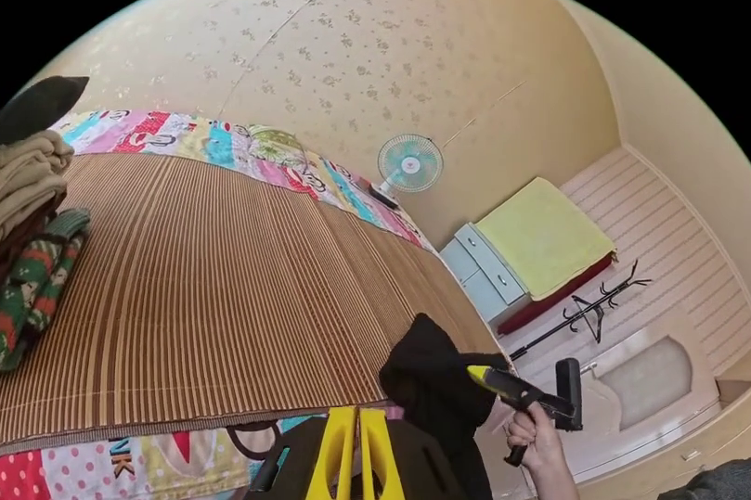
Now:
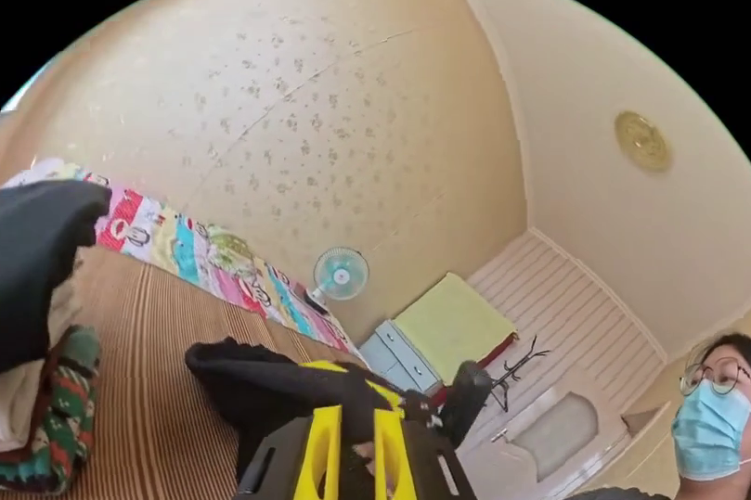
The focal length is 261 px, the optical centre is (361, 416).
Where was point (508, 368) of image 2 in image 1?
[605, 292]
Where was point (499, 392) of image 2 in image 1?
[593, 319]
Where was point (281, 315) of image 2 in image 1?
[338, 200]
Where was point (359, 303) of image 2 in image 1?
[435, 201]
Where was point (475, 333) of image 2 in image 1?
[570, 246]
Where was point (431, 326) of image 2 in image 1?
[519, 233]
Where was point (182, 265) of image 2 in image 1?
[214, 156]
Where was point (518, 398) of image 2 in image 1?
[612, 329]
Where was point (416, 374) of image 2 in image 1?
[500, 284]
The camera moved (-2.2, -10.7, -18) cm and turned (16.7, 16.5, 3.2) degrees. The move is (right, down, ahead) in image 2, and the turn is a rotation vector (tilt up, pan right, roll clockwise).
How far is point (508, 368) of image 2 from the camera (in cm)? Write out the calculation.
In image 1: (605, 292)
Lens distortion: too large to triangulate
Depth ≈ 237.8 cm
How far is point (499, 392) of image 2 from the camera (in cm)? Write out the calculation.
In image 1: (593, 319)
Lens distortion: too large to triangulate
Depth ≈ 241.3 cm
